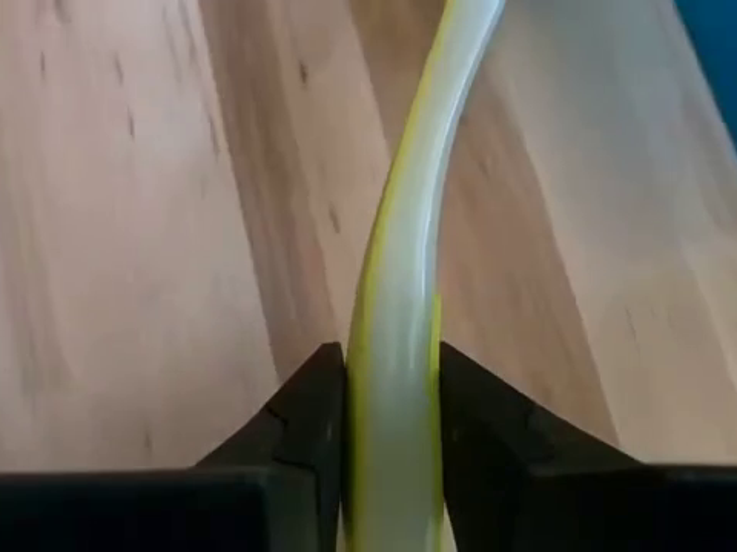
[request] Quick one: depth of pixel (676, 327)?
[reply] approx. 0.153 metres
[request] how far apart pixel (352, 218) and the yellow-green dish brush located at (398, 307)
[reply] approx. 0.051 metres
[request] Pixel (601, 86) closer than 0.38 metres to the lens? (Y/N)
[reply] Y
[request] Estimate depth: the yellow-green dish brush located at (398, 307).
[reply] approx. 0.091 metres
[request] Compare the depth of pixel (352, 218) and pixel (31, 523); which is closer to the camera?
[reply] pixel (31, 523)
